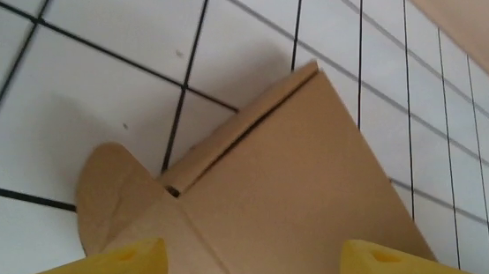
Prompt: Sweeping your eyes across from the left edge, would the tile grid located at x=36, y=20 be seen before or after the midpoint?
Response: before

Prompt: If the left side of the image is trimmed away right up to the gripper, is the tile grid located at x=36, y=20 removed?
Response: yes

